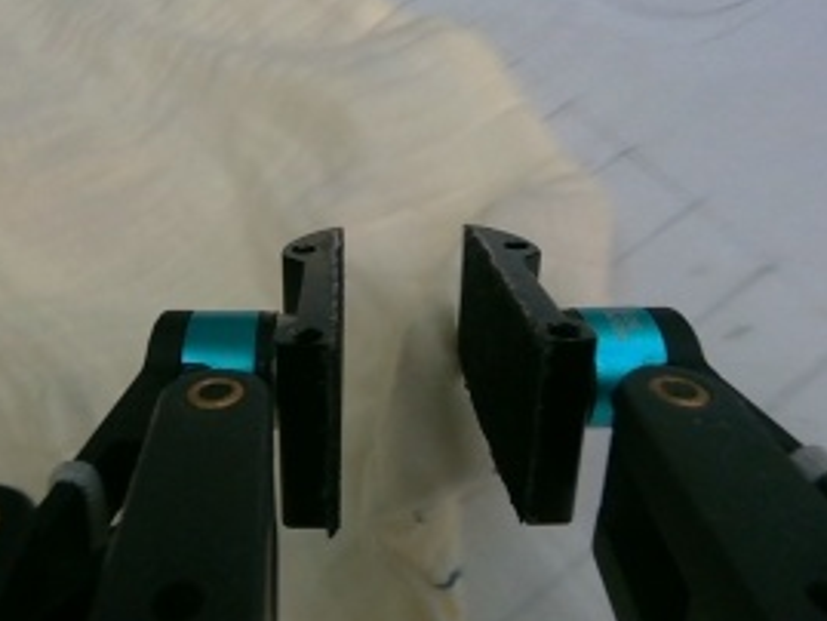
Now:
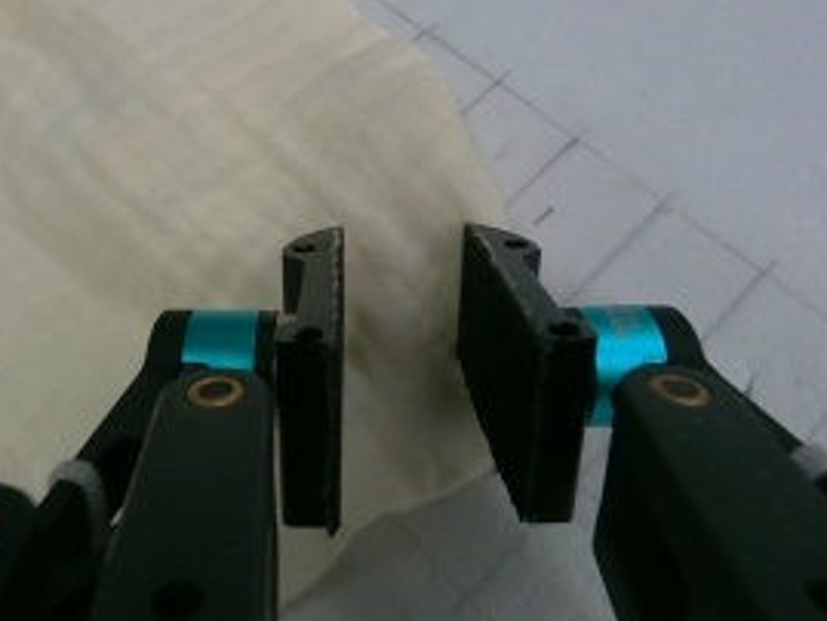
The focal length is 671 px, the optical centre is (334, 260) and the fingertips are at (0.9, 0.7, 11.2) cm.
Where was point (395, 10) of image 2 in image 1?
[593, 131]
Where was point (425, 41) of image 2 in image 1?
[624, 161]
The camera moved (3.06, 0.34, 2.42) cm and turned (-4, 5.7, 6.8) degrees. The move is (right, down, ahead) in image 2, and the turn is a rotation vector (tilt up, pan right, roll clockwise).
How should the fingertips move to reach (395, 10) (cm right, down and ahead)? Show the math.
Same point in image 1: (593, 131)
Lens distortion: small
Corrected for the turn = (593, 131) rotated by (4, -5.7, -6.8) degrees = (503, 61)
Parallax in x = 503 − 395 = 108 px
Pixels from centre = 503 − 334 = 169 px
Depth = (focal length × move right − pixels from centre × move ahead) ÷ parallax = (671 × 3.06 − 169 × 2.42) ÷ 108 = (2053.26 − 408.98) ÷ 108 = 1644.28 ÷ 108 = 15.2 cm
Right of the camera = (x − centre x) × depth ÷ focal length = (395 − 334) × 15.2 ÷ 671 = 1.4 cm
Down from the camera = (y − centre y) × depth ÷ focal length = (10 − 260) × 15.2 ÷ 671 = -5.7 cm
Offset = (right, down, depth) − fingertips = (1.4, -5.7, 15.2) − (0.9, 0.7, 11.2) = (0.5, -6.4, 4.0) cm
If I closed now, would that point be between the fingertips? no
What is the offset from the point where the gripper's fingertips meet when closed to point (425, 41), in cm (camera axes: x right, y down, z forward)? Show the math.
Same point in image 1: (624, 161)
Lens distortion: small
Corrected for the turn = (624, 161) rotated by (4, -5.7, -6.8) degrees = (535, 88)
Parallax in x = 535 − 425 = 110 px
Pixels from centre = 535 − 334 = 201 px
Depth = (focal length × move right − pixels from centre × move ahead) ÷ parallax = (671 × 3.06 − 201 × 2.42) ÷ 110 = (2053.26 − 486.42) ÷ 110 = 1566.84 ÷ 110 = 14.2 cm
Right of the camera = (x − centre x) × depth ÷ focal length = (425 − 334) × 14.2 ÷ 671 = 1.9 cm
Down from the camera = (y − centre y) × depth ÷ focal length = (41 − 260) × 14.2 ÷ 671 = -4.6 cm
Offset = (right, down, depth) − fingertips = (1.9, -4.6, 14.2) − (0.9, 0.7, 11.2) = (1.0, -5.3, 3.0) cm
If I closed now, would that point be between the fingertips? no
